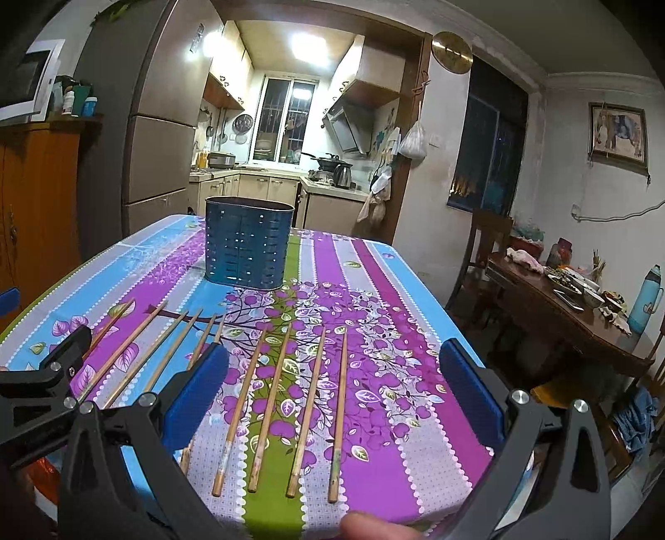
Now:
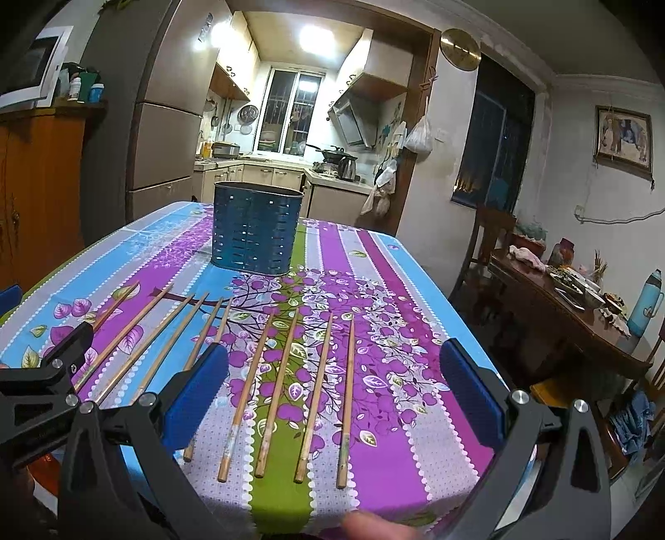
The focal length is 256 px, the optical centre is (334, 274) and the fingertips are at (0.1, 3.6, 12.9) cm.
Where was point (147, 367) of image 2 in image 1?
[143, 385]
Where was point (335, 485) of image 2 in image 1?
[326, 500]
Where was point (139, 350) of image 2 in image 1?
[135, 368]
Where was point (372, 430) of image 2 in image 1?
[364, 445]
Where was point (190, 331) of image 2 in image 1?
[185, 349]
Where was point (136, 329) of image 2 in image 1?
[132, 347]
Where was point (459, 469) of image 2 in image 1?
[453, 481]
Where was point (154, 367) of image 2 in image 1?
[150, 385]
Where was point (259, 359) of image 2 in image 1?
[252, 375]
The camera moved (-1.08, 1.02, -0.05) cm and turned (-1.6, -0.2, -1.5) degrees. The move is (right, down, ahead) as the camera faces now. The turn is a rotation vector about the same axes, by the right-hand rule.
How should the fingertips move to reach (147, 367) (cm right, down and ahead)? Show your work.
In image 1: (143, 385)
Lens distortion: too large to triangulate
Estimated depth ≈ 19.9 cm
Right of the camera ≈ -19.5 cm
Down from the camera ≈ 9.7 cm
Offset = (right, down, depth) − fingertips = (-19.5, 9.7, 19.9) − (0.1, 3.6, 12.9) = (-19.6, 6.1, 7.0) cm
Between the fingers? no
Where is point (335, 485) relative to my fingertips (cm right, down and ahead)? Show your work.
In image 1: (326, 500)
Lens distortion: too large to triangulate
Estimated depth ≈ 15.0 cm
Right of the camera ≈ 0.1 cm
Down from the camera ≈ 16.7 cm
Offset = (right, down, depth) − fingertips = (0.1, 16.7, 15.0) − (0.1, 3.6, 12.9) = (0.0, 13.1, 2.1) cm
Between the fingers? no
